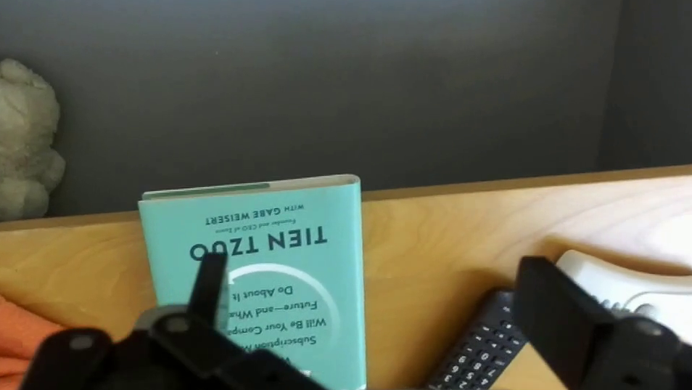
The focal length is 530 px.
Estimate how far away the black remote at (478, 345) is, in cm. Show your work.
True size ≈ 4.3 cm
Edges: (462, 334), (507, 364)
Size in the image = sqrt((507 - 462)^2 + (364 - 334)^2) = 54 px
Depth = focal length * true size / size in the image = 530 * 4.3 / 54 = 42.2 cm
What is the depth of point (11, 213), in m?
0.581
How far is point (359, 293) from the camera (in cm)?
40.6
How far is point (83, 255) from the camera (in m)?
0.424
